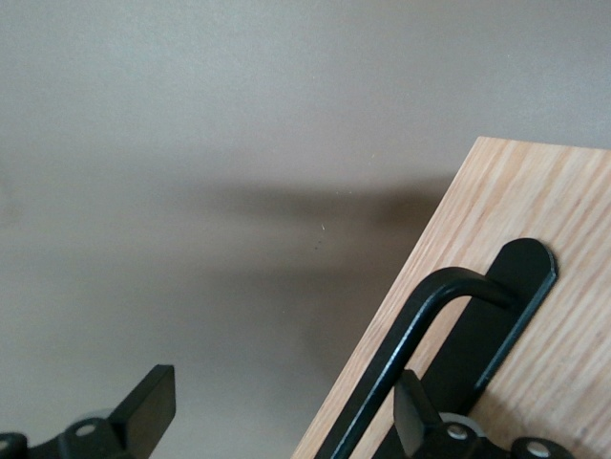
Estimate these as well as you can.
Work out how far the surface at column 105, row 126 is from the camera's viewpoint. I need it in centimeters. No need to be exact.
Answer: 33 centimetres
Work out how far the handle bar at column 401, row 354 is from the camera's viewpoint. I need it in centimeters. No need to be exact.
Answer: 13 centimetres
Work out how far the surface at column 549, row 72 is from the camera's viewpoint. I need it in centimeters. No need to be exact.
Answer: 36 centimetres
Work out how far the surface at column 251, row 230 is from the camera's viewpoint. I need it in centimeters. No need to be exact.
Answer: 38 centimetres
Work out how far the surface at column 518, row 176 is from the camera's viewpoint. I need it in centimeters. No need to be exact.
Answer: 17 centimetres
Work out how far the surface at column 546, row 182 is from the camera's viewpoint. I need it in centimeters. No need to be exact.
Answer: 16 centimetres
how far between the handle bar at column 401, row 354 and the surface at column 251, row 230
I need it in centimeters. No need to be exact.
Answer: 26 centimetres
